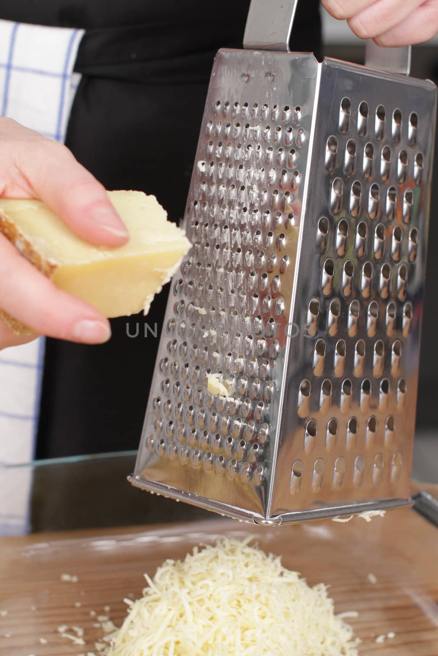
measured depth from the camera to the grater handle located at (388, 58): 0.48 meters
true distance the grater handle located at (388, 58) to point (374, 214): 0.08 meters
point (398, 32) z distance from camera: 0.47 meters
